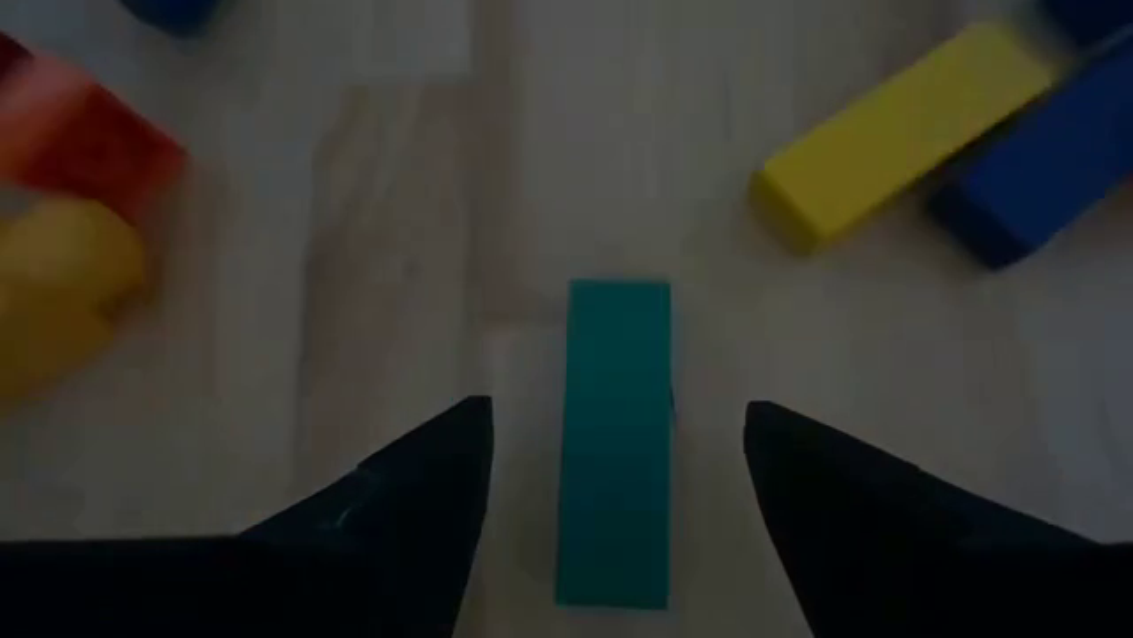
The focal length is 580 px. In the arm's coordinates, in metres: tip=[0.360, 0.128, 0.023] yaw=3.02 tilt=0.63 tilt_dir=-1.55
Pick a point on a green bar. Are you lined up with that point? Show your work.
Green bar: at (616, 435)
Where the gripper would land, going straight down: (627, 426)
Gap right in the picture ≈ -0.002 m
Gap up in the picture ≈ -0.001 m
Picture right, in the arm's axes = (cos(yaw), sin(yaw)) = (cos(3.02), sin(3.02)) = (-0.993, 0.121)
Picture up, in the arm's axes = (-sin(yaw), cos(yaw)) = (-0.121, -0.993)
Move = gap right · picture right + gap up · picture up = -0.002 · (-0.993, 0.121) + (-0.001) · (-0.121, -0.993) = (0.002, 0.001) m
Goal = tip + move = (0.360, 0.128) + (0.002, 0.001) = (0.362, 0.129) m
Length of the move = √(0.002² + 0.001²) = 0.002 m
Lined up (within 0.02 m)? 0.002 < 0.02, so yes
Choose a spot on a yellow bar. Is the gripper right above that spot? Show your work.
Yellow bar: at (894, 130)
Where the gripper would land, going straight down: (627, 426)
Gap right in the picture ≈ 0.068 m
Gap up in the picture ≈ 0.073 m
Picture right, in the arm's axes = (cos(yaw), sin(yaw)) = (cos(3.02), sin(3.02)) = (-0.993, 0.121)
Picture up, in the arm's axes = (-sin(yaw), cos(yaw)) = (-0.121, -0.993)
Move = gap right · picture right + gap up · picture up = 0.068 · (-0.993, 0.121) + 0.073 · (-0.121, -0.993) = (-0.076, -0.064) m
Goal = tip + move = (0.360, 0.128) + (-0.076, -0.064) = (0.284, 0.064) m
Length of the move = √((-0.076)² + (-0.064)²) = 0.099 m
Lined up (within 0.02 m)? 0.099 ≥ 0.02, so no
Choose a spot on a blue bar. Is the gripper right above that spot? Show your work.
Blue bar: at (1040, 158)
Where the gripper would land, going straight down: (627, 426)
Gap right in the picture ≈ 0.101 m
Gap up in the picture ≈ 0.064 m
Picture right, in the arm's axes = (cos(yaw), sin(yaw)) = (cos(3.02), sin(3.02)) = (-0.993, 0.121)
Picture up, in the arm's axes = (-sin(yaw), cos(yaw)) = (-0.121, -0.993)
Move = gap right · picture right + gap up · picture up = 0.101 · (-0.993, 0.121) + 0.064 · (-0.121, -0.993) = (-0.108, -0.051) m
Goal = tip + move = (0.360, 0.128) + (-0.108, -0.051) = (0.252, 0.077) m
Length of the move = √((-0.108)² + (-0.051)²) = 0.119 m
Lined up (within 0.02 m)? 0.119 ≥ 0.02, so no
